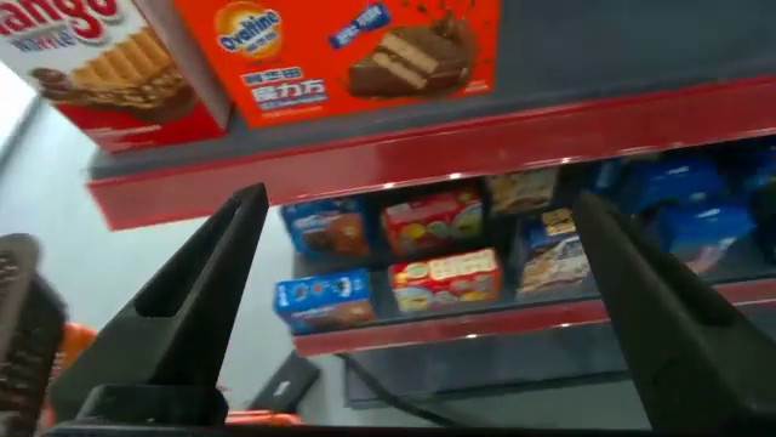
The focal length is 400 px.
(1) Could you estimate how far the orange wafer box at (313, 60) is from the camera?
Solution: Approx. 26.2 cm
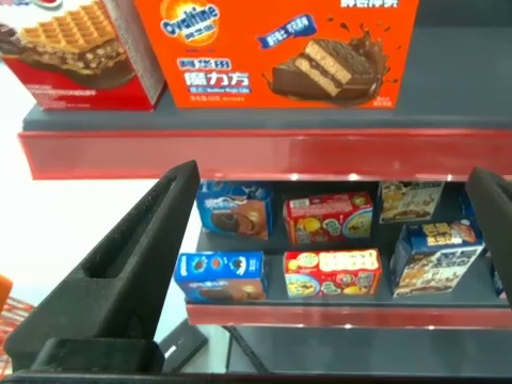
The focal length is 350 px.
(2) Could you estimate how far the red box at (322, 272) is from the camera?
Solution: Approx. 56.9 cm
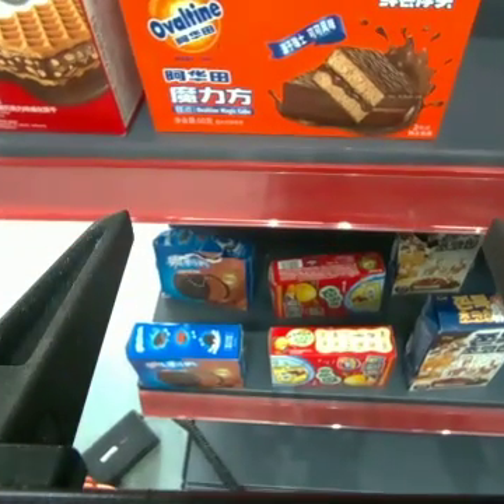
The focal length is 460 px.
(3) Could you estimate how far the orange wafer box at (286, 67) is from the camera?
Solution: Approx. 26.7 cm
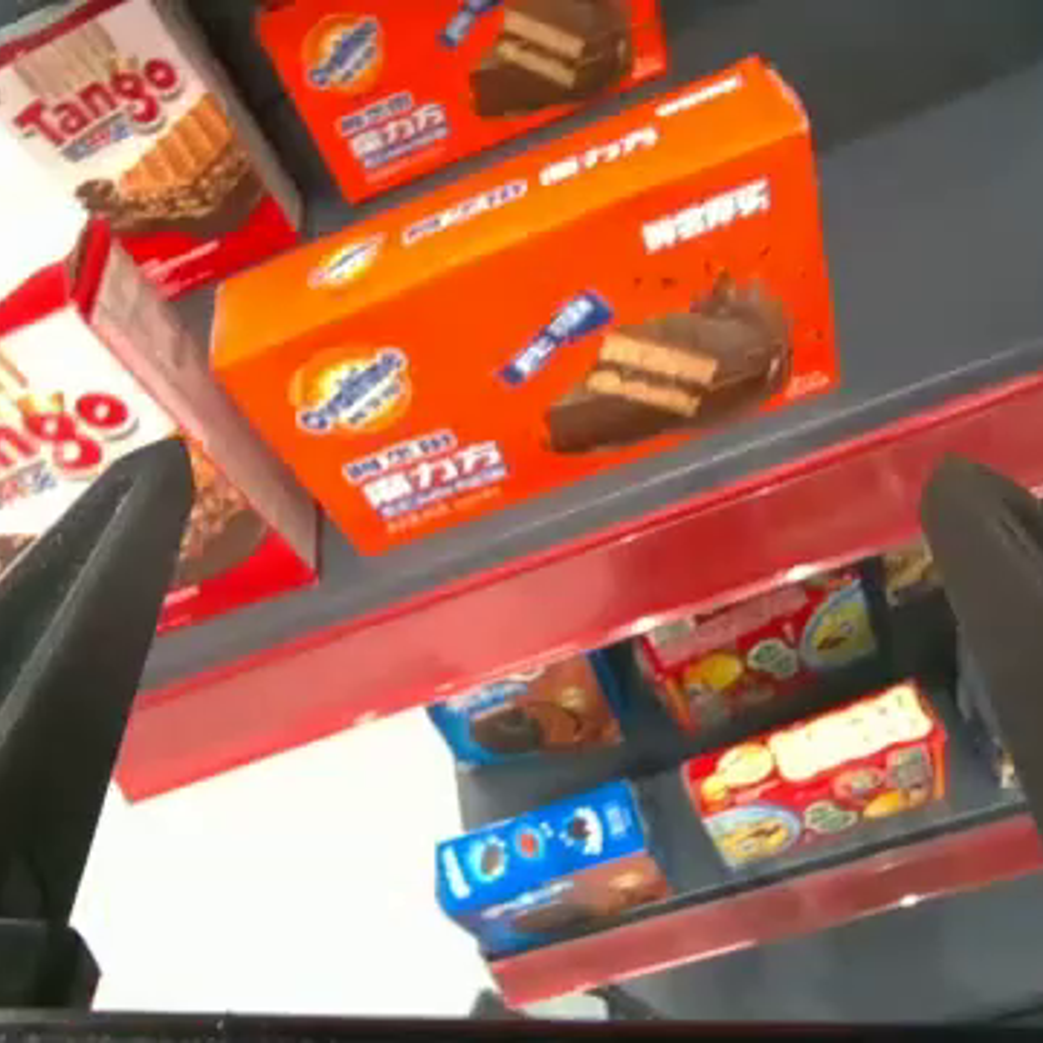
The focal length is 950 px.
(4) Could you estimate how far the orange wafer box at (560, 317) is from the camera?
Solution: Approx. 29.3 cm
